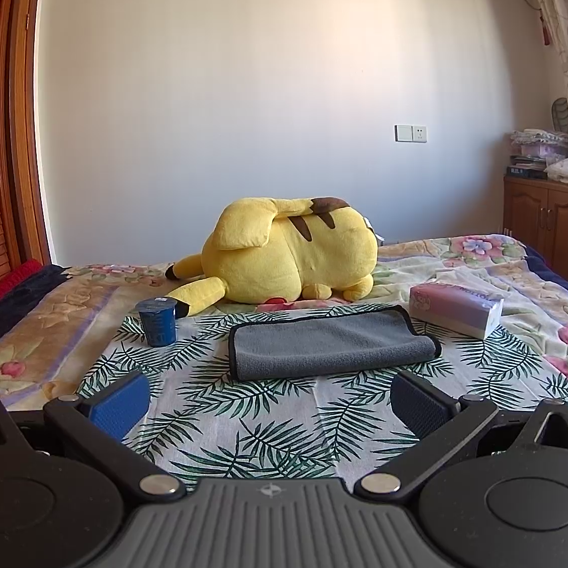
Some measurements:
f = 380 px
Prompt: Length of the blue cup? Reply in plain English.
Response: 79 mm, roughly.

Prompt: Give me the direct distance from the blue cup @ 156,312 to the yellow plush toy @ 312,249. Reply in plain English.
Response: I get 361 mm.

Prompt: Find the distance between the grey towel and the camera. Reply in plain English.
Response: I'd say 532 mm.

